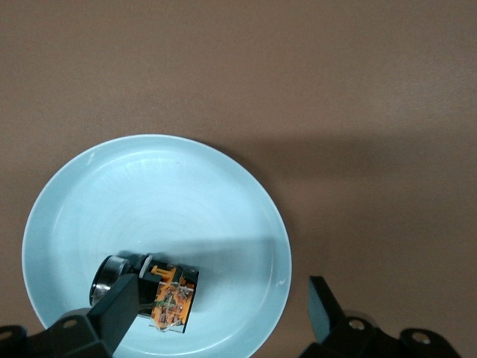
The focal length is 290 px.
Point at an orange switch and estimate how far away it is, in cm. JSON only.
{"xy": [153, 294], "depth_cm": 19.1}
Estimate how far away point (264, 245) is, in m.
0.207
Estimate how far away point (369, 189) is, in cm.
21.1
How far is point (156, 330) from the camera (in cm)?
22.4
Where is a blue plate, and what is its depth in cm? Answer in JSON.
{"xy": [96, 194], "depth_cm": 20.6}
